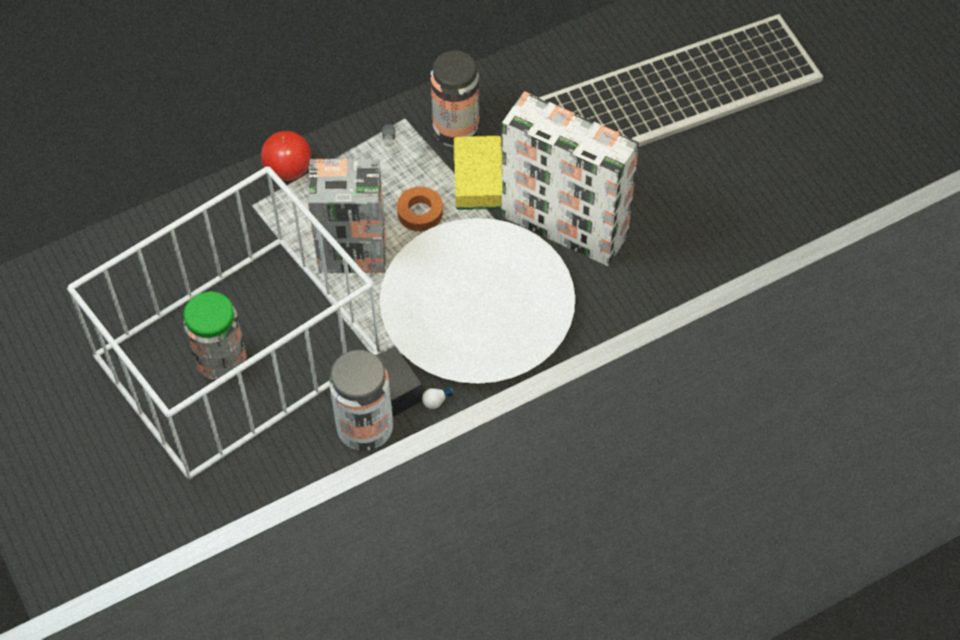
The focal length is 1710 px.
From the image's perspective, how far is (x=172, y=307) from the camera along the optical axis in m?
2.264

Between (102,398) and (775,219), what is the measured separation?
0.936 metres

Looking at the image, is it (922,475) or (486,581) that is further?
(922,475)

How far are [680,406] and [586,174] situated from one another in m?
0.508

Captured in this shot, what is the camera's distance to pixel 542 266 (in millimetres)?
2287

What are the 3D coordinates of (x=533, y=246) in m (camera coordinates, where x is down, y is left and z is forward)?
(-0.099, -0.072, 2.300)

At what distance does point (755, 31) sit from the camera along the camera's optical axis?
98.39 inches

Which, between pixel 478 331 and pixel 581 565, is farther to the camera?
pixel 478 331

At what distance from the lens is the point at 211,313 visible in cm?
212.7

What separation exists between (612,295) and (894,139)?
1.594 ft

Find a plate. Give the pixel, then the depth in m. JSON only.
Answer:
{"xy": [477, 300], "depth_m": 2.271}

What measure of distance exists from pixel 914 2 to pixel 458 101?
0.739 metres

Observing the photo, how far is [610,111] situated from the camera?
2.422m

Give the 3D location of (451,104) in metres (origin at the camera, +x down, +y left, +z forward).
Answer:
(-0.294, 0.039, 2.324)

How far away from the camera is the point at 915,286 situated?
1810 mm

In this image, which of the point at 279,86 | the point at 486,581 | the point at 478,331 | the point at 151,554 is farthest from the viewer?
the point at 279,86

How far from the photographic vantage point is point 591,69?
97.83 inches

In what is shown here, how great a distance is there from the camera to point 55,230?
3.071 meters
